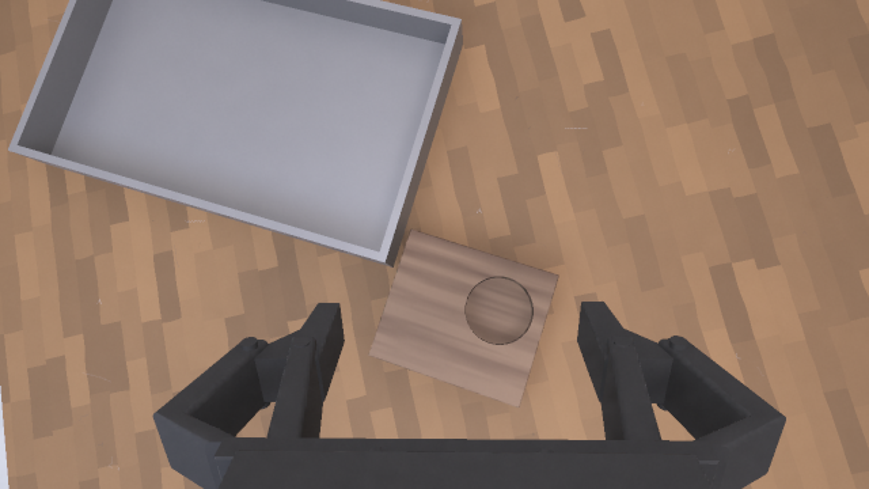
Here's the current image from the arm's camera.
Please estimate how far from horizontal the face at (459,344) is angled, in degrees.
0
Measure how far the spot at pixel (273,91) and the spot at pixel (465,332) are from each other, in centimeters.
16.6
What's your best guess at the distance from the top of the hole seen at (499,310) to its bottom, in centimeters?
1.0
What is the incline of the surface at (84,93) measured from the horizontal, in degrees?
1
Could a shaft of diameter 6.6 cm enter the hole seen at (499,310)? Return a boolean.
false
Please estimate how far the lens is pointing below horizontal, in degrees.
80
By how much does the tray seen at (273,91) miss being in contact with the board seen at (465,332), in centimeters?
0.5
